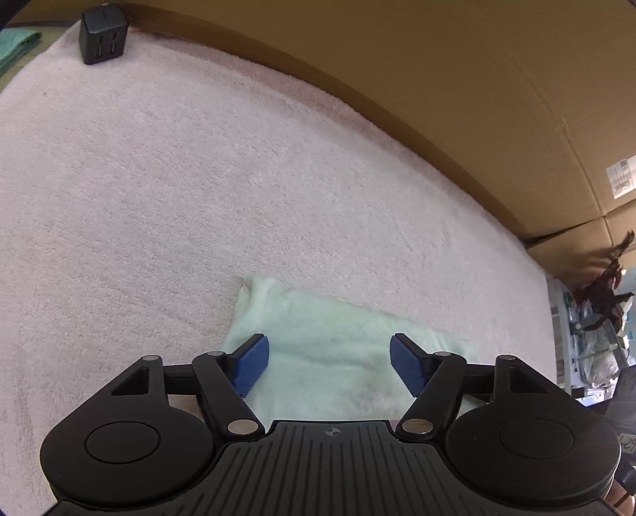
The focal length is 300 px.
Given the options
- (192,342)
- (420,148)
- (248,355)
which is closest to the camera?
(248,355)

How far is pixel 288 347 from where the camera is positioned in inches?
6.82

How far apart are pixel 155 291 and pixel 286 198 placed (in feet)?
0.39

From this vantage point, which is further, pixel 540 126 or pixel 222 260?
pixel 540 126

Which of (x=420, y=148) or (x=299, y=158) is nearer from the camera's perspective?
(x=299, y=158)

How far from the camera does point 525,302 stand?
0.40m

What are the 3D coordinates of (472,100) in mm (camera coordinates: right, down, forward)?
(147, -176, 244)

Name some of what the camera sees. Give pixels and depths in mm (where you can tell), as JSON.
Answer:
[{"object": "pink fleece blanket", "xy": [158, 198], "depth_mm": 170}, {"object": "cardboard wall", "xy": [437, 79], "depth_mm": 234}, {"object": "pale green cloth", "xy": [329, 345], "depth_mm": 185}, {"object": "black charger cube", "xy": [102, 33]}]

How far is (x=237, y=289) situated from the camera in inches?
7.19

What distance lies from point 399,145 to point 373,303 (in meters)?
0.21

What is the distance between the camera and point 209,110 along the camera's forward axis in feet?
0.69

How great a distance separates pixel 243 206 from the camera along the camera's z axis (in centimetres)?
20.2

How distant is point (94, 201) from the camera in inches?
5.67

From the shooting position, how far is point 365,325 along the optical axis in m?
0.21

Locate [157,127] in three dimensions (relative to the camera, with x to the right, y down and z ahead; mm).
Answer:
(-133, -111, 181)

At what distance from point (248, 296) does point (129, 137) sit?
151 millimetres

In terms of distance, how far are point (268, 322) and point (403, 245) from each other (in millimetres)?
155

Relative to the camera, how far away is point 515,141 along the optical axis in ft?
0.90
